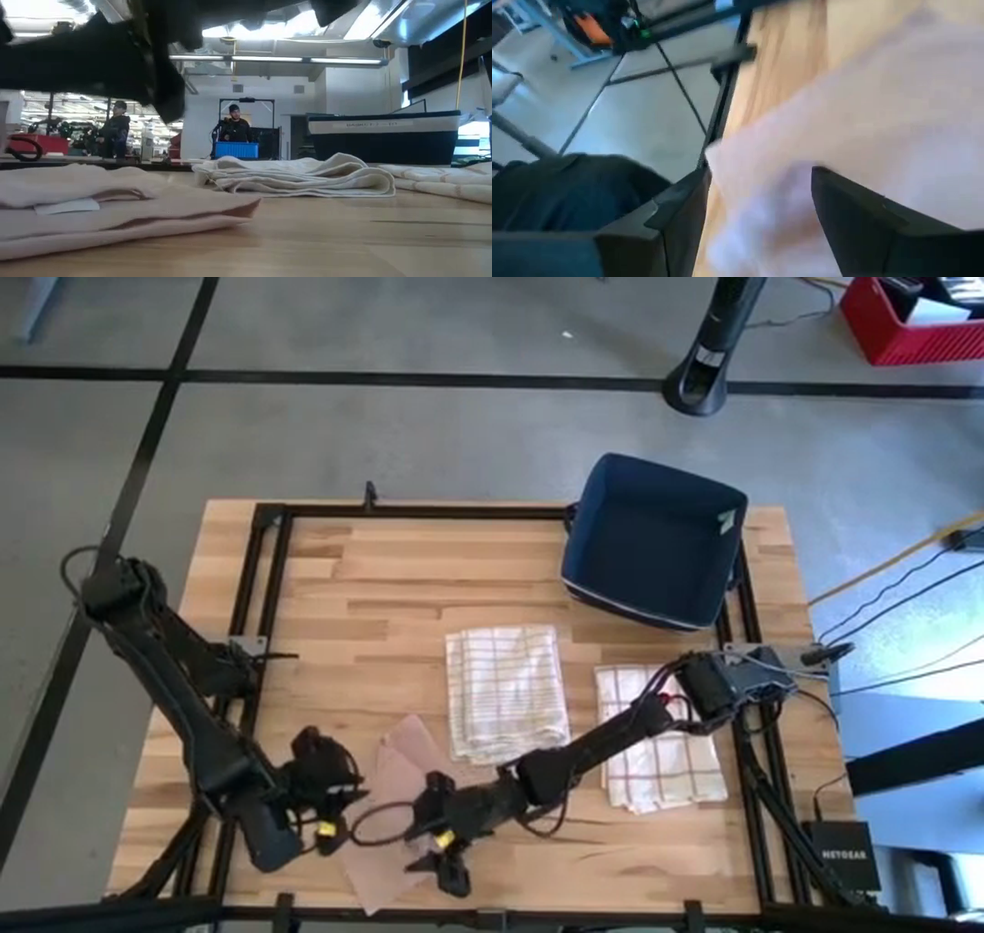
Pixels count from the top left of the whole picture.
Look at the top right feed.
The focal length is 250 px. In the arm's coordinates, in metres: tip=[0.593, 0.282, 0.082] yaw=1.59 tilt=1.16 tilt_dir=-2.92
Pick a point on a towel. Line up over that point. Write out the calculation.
Towel: pixel (860, 100)
Spot straight below the gripper: (801, 236)
Gap right in the picture ≈ 0.064 m
Gap up in the picture ≈ 0.090 m
Picture right, in the arm's axes = (cos(yaw), sin(yaw)) = (cos(1.59), sin(1.59)) = (-0.019, 1.000)
Picture up, in the arm's axes = (-sin(yaw), cos(yaw)) = (-1.000, -0.019)
Move = gap right × picture right + gap up × picture up = 0.064 × (-0.019, 1.000) + 0.090 × (-1.000, -0.019) = (-0.091, 0.062) m
Target = tip + move = (0.593, 0.282) + (-0.091, 0.062) = (0.502, 0.344) m
Length of the move = √((-0.091)² + 0.062²) = 0.110 m
Lined up before the move (within 0.02 m)? 0.110 ≥ 0.02, so no
